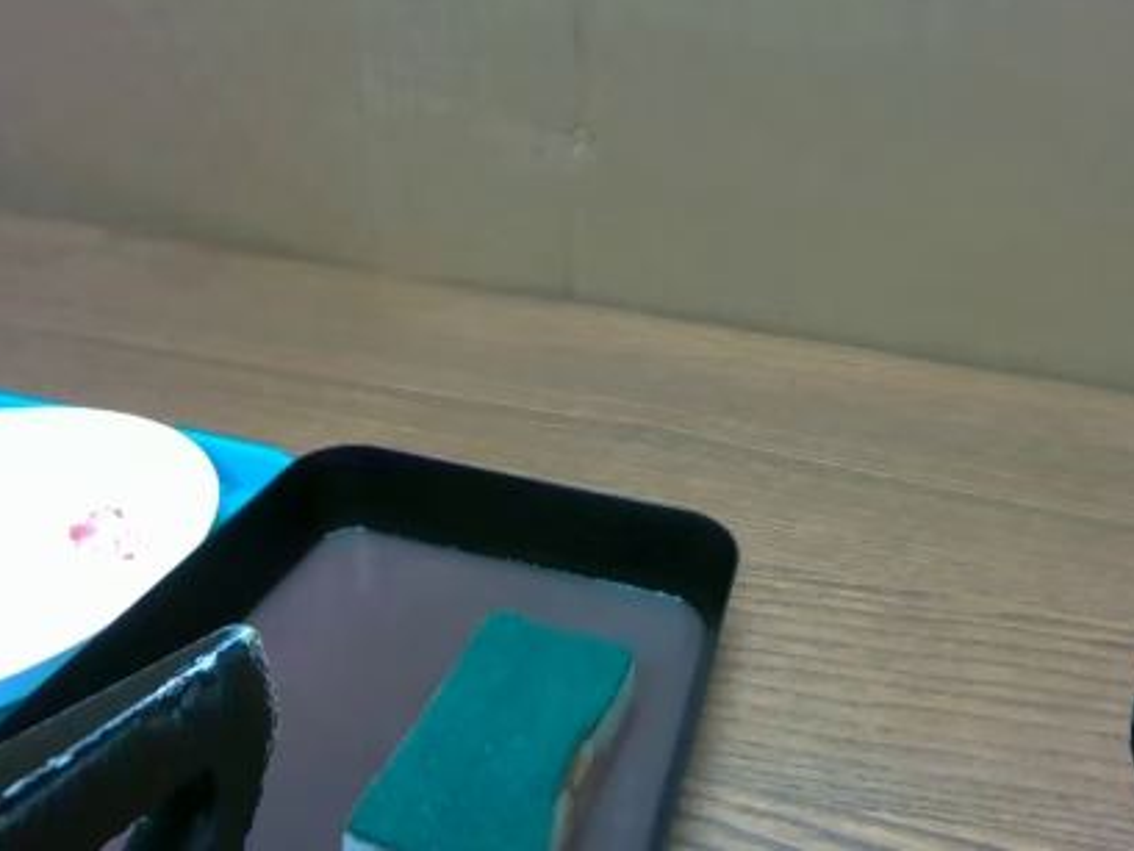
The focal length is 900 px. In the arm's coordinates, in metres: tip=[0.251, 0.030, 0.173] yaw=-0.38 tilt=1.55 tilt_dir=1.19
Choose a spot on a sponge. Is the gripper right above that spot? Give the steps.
Sponge: pixel (475, 785)
Spot straight below the gripper: below the picture
Gap right in the picture ~ -0.048 m
Gap up in the picture ~ 0.105 m
Picture right, in the arm's axes = (cos(yaw), sin(yaw)) = (cos(-0.38), sin(-0.38)) = (0.929, -0.371)
Picture up, in the arm's axes = (-sin(yaw), cos(yaw)) = (0.371, 0.929)
Move = gap right * picture right + gap up * picture up = -0.048 * (0.929, -0.371) + 0.105 * (0.371, 0.929) = (-0.006, 0.115) m
Target = tip + move = (0.251, 0.030) + (-0.006, 0.115) = (0.245, 0.145) m
Length of the move = sqrt((-0.006)**2 + 0.115**2) = 0.115 m
Lined up (within 0.02 m)? 0.115 >= 0.02, so no
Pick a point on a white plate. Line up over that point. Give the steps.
White plate: pixel (15, 516)
Spot straight below the gripper: below the picture
Gap right in the picture ~ -0.270 m
Gap up in the picture ~ 0.232 m
Picture right, in the arm's axes = (cos(yaw), sin(yaw)) = (cos(-0.38), sin(-0.38)) = (0.929, -0.371)
Picture up, in the arm's axes = (-sin(yaw), cos(yaw)) = (0.371, 0.929)
Move = gap right * picture right + gap up * picture up = -0.270 * (0.929, -0.371) + 0.232 * (0.371, 0.929) = (-0.165, 0.316) m
Target = tip + move = (0.251, 0.030) + (-0.165, 0.316) = (0.086, 0.346) m
Length of the move = sqrt((-0.165)**2 + 0.316**2) = 0.356 m
Lined up before the move (within 0.02 m)? 0.356 >= 0.02, so no
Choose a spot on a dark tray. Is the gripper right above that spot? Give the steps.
Dark tray: pixel (389, 544)
Spot straight below the gripper: below the picture
Gap right in the picture ~ -0.115 m
Gap up in the picture ~ 0.237 m
Picture right, in the arm's axes = (cos(yaw), sin(yaw)) = (cos(-0.38), sin(-0.38)) = (0.929, -0.371)
Picture up, in the arm's axes = (-sin(yaw), cos(yaw)) = (0.371, 0.929)
Move = gap right * picture right + gap up * picture up = -0.115 * (0.929, -0.371) + 0.237 * (0.371, 0.929) = (-0.019, 0.263) m
Target = tip + move = (0.251, 0.030) + (-0.019, 0.263) = (0.232, 0.293) m
Length of the move = sqrt((-0.019)**2 + 0.263**2) = 0.264 m
Lined up (within 0.02 m)? 0.264 >= 0.02, so no
